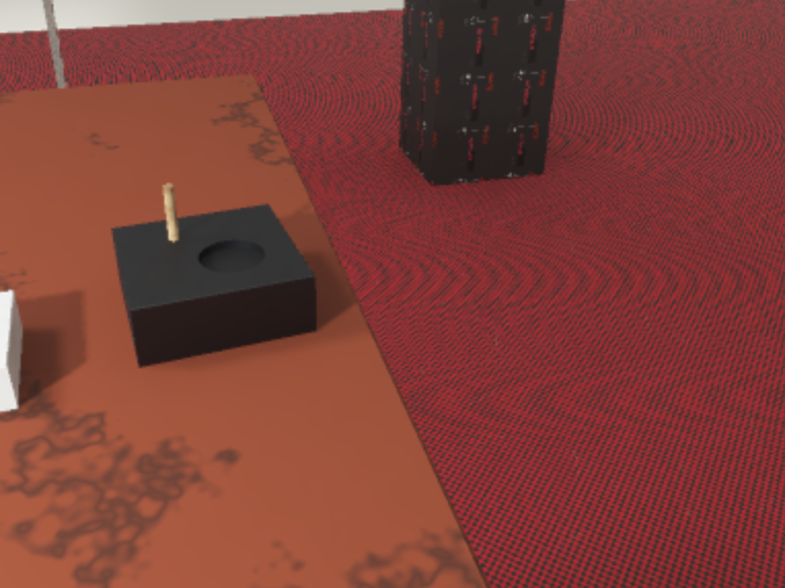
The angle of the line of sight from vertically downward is 58 degrees.
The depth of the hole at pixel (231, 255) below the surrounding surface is 0.4 cm.
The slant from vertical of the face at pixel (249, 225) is 90 degrees.
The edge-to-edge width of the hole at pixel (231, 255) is 3.0 cm.
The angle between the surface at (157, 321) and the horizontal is 90 degrees.
